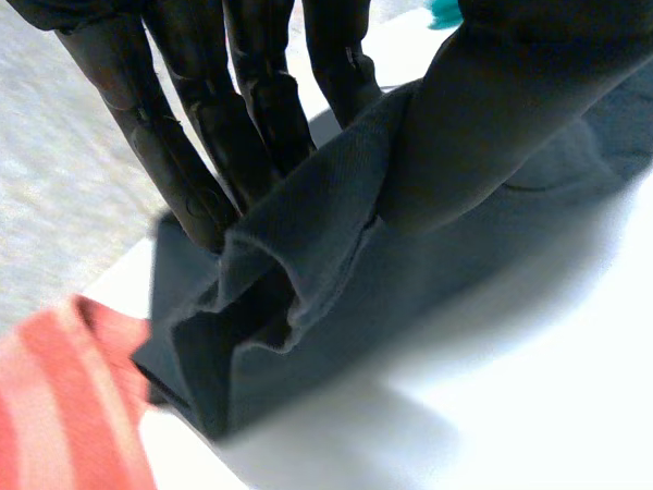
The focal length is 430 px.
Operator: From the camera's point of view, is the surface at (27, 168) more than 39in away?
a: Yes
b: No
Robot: b
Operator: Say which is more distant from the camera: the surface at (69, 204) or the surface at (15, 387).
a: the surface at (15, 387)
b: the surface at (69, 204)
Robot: b
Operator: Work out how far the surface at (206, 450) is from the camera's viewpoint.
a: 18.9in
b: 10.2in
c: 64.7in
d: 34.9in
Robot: b
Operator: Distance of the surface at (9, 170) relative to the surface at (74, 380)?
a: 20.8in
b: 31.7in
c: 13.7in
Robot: c
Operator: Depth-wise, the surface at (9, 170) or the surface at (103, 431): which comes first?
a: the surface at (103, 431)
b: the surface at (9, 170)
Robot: a
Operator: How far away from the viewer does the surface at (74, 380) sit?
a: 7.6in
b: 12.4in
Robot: b
